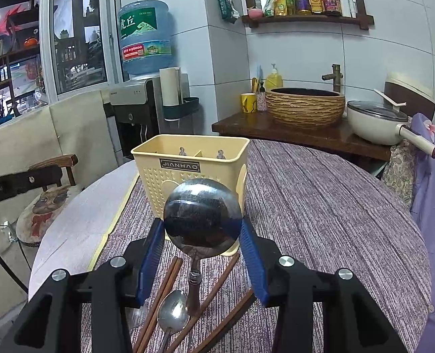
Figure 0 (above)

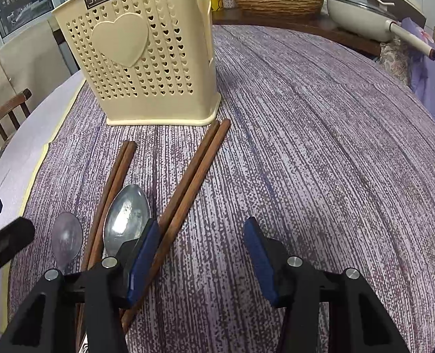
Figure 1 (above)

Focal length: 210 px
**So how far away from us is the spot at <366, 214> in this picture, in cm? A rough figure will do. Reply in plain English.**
It's about 12 cm away.

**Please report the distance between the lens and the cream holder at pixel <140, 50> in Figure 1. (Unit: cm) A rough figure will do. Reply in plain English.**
Approximately 14 cm.

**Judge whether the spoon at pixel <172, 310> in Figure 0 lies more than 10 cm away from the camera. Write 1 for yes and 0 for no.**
1

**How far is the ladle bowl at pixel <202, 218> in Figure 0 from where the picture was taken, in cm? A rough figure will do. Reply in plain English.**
Its depth is about 11 cm.

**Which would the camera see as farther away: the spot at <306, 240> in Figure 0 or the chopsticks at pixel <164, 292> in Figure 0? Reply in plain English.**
The spot at <306, 240> in Figure 0 lies farther out.

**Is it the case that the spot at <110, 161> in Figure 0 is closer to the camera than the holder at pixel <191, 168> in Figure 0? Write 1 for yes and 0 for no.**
0

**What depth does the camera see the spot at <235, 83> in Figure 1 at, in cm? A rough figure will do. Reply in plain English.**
That's 24 cm.

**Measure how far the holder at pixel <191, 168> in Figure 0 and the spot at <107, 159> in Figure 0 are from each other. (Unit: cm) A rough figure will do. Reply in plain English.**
About 98 cm, straight-line.

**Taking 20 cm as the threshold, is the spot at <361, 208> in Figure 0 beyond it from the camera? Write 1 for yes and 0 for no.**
1

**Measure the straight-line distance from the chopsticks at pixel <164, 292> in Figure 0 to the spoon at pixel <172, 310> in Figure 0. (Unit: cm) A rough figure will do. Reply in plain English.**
Around 4 cm.

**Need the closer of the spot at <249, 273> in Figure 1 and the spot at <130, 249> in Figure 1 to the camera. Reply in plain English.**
The closer one is the spot at <130, 249> in Figure 1.

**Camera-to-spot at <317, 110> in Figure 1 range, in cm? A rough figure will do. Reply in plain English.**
Roughly 20 cm from the viewpoint.

